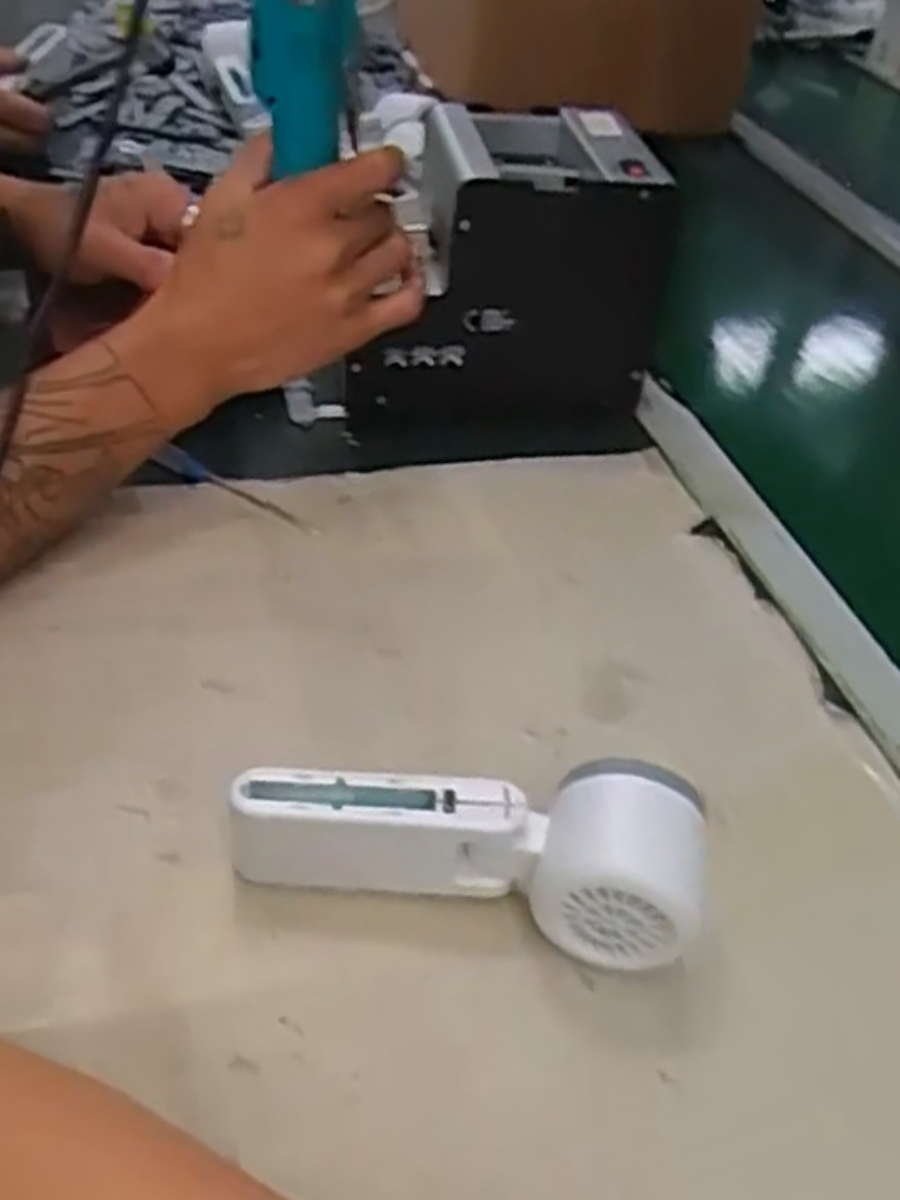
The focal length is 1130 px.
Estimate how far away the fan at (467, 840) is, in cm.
40.4
